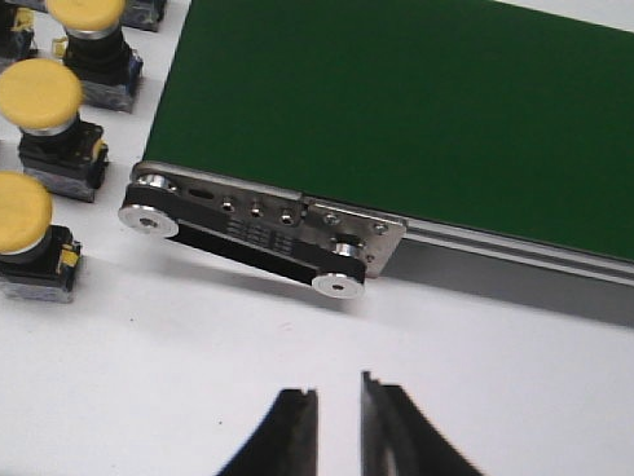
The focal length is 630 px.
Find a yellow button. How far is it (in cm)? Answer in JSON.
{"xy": [4, 210], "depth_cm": 27.1}
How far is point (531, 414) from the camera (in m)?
0.349
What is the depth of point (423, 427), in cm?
10.0
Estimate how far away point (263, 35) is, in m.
0.333
